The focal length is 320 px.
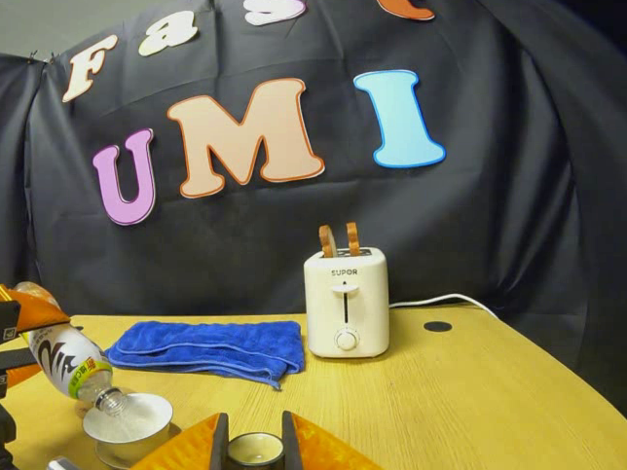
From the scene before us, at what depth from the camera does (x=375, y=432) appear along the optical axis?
9.92 inches

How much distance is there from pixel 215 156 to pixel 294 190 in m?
0.248

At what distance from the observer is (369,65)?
28.57 inches

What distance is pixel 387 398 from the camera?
0.319 meters

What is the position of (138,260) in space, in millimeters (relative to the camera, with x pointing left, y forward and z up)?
(546, 866, -76)

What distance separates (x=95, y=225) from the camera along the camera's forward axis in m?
0.895

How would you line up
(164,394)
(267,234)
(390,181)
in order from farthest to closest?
(267,234) → (390,181) → (164,394)

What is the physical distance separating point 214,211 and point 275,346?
19.41 inches

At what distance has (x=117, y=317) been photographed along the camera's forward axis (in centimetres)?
79.1

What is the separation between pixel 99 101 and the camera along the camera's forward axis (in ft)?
2.940

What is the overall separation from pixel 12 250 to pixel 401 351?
1.471 m

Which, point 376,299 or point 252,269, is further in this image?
point 252,269

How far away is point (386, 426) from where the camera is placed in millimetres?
260

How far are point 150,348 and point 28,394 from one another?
25.3cm

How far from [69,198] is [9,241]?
1.310 ft

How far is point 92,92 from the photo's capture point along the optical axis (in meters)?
0.909

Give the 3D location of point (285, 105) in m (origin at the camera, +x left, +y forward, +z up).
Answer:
(0.057, 0.769, 0.397)

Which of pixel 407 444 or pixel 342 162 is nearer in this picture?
pixel 407 444

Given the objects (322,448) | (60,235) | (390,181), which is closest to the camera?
(322,448)

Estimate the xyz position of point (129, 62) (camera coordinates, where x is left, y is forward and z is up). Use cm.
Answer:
(64.5, 87.5, 81.1)

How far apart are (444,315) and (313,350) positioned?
0.317m

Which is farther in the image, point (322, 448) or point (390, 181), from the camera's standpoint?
point (390, 181)

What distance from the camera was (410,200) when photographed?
27.16 inches
